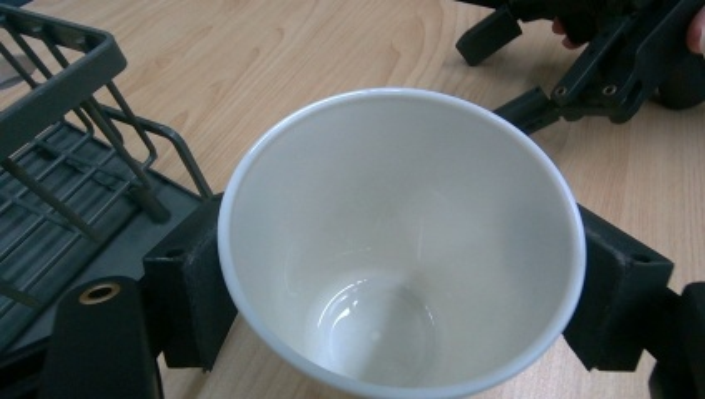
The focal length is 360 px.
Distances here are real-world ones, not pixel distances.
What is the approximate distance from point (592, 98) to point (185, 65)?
272 millimetres

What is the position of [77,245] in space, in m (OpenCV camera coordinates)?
(-0.122, 0.020, 0.158)

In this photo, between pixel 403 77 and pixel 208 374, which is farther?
pixel 403 77

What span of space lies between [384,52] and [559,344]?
227 mm

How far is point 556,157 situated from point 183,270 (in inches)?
8.51

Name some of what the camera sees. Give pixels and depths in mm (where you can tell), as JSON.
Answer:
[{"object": "basket", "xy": [59, 167], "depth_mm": 173}, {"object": "plain white ceramic cup", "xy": [399, 241]}]

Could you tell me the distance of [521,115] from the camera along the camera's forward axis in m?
0.193

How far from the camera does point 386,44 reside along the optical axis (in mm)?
287

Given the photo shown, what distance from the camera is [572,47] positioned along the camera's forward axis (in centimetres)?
24.4

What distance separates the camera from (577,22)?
21.8 centimetres

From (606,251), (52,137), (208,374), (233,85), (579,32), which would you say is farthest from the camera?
(233,85)

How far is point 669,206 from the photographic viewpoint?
192 mm

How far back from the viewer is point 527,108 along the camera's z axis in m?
0.191

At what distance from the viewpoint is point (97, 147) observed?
0.182 meters

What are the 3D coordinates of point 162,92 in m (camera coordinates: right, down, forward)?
(-0.138, -0.078, 0.260)

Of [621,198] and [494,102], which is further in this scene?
[494,102]

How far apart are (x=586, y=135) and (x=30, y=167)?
0.304 meters

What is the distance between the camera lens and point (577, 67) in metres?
0.177
